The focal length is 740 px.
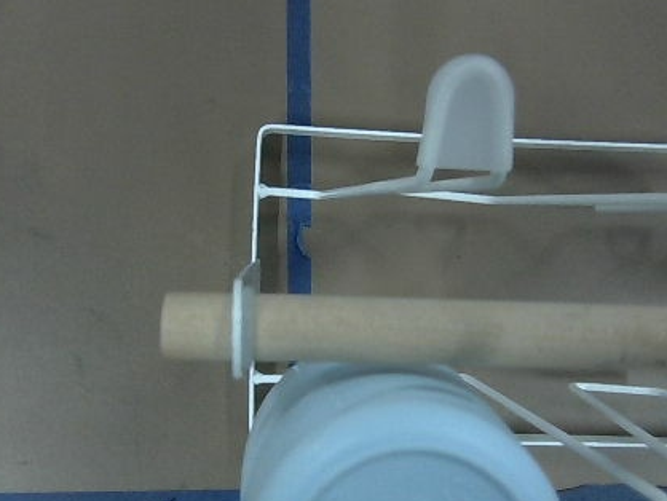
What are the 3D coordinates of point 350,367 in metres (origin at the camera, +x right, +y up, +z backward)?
(0.004, -0.026, -0.160)

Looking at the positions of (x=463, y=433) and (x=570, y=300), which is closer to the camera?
(x=463, y=433)

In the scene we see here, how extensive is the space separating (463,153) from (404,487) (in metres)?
0.074

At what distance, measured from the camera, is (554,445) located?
32.5cm

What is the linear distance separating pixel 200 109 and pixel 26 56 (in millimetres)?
74

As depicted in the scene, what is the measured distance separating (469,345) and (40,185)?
0.748 ft

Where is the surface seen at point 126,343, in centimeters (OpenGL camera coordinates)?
(-8.8, -4.0, -31.5)

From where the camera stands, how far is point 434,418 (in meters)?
0.134

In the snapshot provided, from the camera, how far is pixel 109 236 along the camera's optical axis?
0.315m

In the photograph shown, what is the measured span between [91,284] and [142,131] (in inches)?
2.69

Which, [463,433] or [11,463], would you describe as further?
[11,463]

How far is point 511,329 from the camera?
14.8cm

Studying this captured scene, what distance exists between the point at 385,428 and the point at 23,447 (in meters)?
0.236

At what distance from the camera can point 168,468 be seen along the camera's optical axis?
12.46 inches

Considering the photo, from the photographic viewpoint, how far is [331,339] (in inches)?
5.76

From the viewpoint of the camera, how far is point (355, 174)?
320 mm

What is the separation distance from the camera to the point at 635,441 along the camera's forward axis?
0.325 meters

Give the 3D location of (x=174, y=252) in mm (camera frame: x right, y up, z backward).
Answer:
(-68, -1, -316)

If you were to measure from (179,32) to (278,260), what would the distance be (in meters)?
0.104

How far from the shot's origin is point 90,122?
1.030 ft
